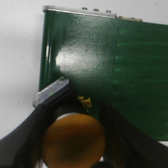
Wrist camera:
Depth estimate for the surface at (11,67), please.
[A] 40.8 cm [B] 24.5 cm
[B]
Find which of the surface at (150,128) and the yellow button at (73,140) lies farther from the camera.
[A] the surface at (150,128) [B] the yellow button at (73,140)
[A]
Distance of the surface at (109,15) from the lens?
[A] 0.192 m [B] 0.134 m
[A]
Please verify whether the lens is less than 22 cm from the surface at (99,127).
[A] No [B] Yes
[B]
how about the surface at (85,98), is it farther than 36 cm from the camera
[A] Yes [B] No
[B]
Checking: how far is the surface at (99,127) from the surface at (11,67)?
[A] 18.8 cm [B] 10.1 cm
[A]
